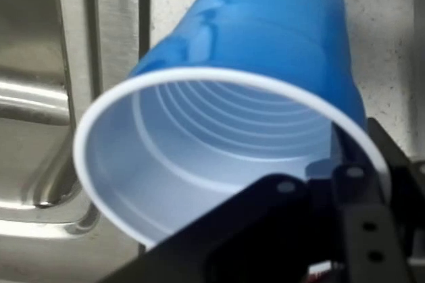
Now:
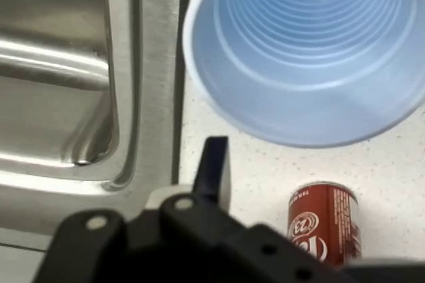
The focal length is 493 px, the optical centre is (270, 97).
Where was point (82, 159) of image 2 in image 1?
[44, 200]
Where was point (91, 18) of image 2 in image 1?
[57, 50]
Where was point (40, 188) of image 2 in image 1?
[2, 231]
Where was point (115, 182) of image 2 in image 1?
[80, 224]
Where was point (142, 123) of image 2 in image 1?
hidden
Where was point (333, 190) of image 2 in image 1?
hidden
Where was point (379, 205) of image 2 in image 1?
hidden
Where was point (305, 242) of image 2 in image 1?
out of view
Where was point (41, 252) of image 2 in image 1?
out of view
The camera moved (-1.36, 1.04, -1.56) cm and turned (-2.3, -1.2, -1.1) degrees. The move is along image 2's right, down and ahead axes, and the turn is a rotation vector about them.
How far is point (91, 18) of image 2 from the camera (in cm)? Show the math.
Match in image 1: (57, 50)
Lens distortion: small
Without the rotation = (57, 50) rotated by (2.3, 1.2, 1.1) degrees = (69, 26)
Shift in x = 69 - 91 = -22 px
Pixels from centre = 69 - 270 = -201 px
Depth = (focal length · move right - pixels from centre · move ahead) / shift = (493 · (-1.36) - (-201) · (-1.56)) / (-22) = (-670.48 - 313.56) / (-22) = -984.04 / (-22) = 44.7 cm
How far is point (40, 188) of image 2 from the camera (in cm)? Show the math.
Match in image 1: (2, 231)
Lens distortion: small
Without the rotation = (2, 231) rotated by (2.3, 1.2, 1.1) degrees = (15, 204)
Shift in x = 15 - 40 = -25 px
Pixels from centre = 15 - 270 = -255 px
Depth = (focal length · move right - pixels from centre · move ahead) / shift = (493 · (-1.36) - (-255) · (-1.56)) / (-25) = (-670.48 - 397.8) / (-25) = -1068.28 / (-25) = 42.7 cm
